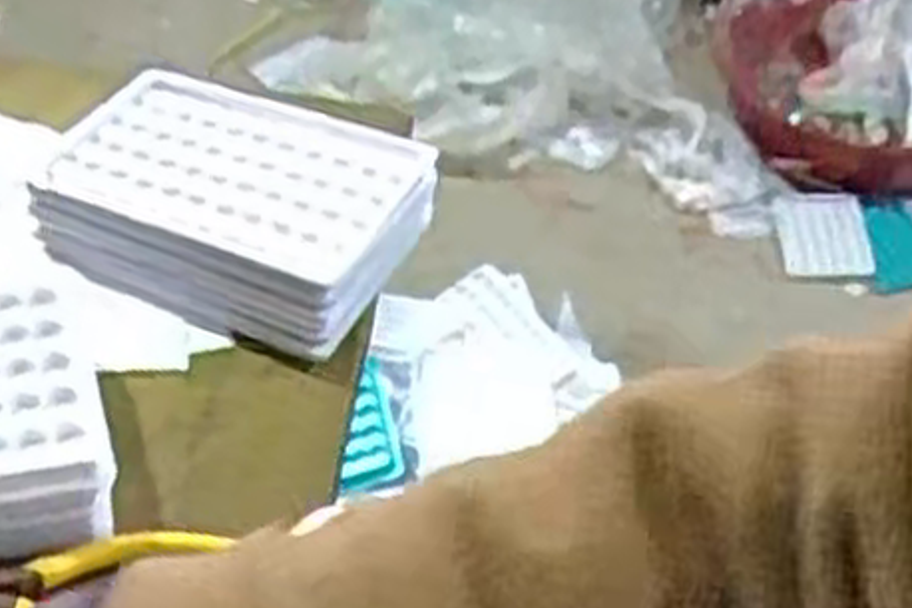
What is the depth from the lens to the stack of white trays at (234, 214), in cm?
58.4
